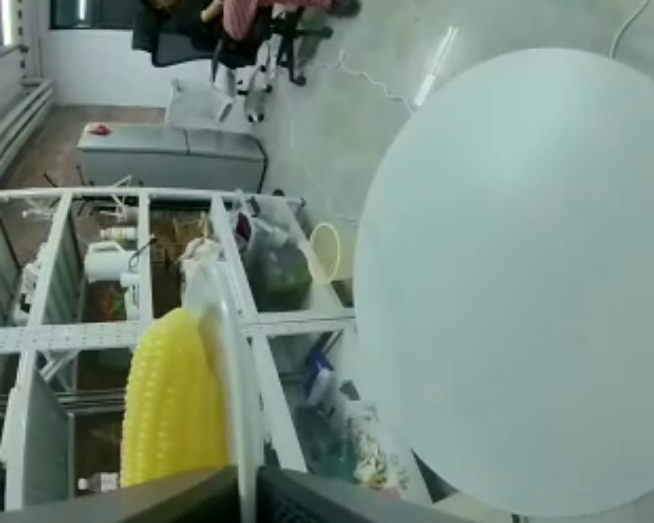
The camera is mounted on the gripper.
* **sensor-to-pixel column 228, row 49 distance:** 1.72 m.
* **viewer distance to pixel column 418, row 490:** 0.95 m.
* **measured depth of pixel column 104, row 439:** 1.09 m.
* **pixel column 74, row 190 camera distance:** 1.36 m.
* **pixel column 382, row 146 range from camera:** 1.45 m.
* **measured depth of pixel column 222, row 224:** 1.60 m.
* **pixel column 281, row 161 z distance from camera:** 2.37 m.
